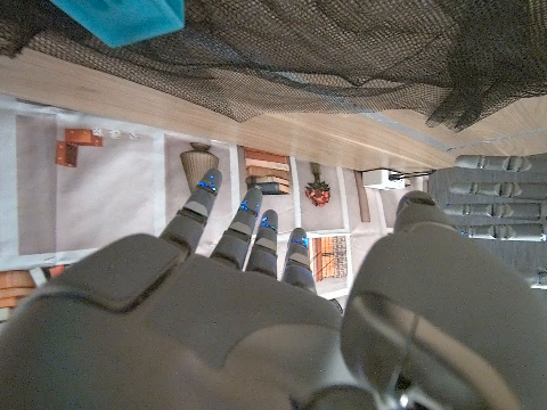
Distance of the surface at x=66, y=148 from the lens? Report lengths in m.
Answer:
Depth: 0.39 m.
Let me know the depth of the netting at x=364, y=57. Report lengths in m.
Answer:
That's 0.25 m.
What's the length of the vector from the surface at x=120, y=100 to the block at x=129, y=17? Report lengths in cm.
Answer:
Close to 25 cm.
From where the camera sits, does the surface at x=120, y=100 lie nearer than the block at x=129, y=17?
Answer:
no
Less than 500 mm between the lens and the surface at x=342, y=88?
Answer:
yes
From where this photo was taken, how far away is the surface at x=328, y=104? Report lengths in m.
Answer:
Looks like 0.35 m.
